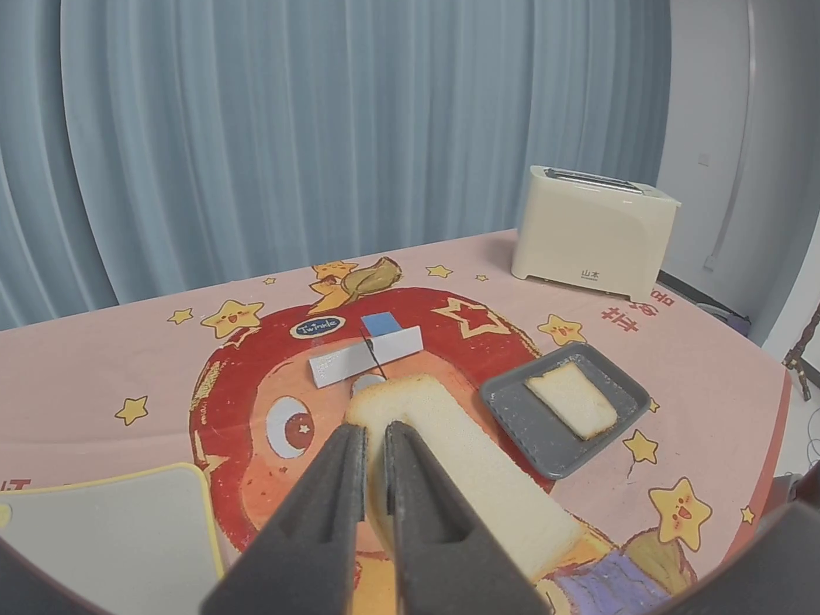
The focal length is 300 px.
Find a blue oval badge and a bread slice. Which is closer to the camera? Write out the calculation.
Blue oval badge: at (317, 327), depth ≈ 35.9 cm
Bread slice: at (562, 390), depth ≈ 23.7 cm
Compare the depths: 23.7 < 35.9
Answer: bread slice
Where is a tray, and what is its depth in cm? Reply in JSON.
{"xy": [550, 446], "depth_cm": 19.9}
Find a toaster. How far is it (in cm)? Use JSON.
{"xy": [590, 231], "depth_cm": 36.2}
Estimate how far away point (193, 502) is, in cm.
16.9
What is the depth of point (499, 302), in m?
0.39
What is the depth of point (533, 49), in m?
0.96
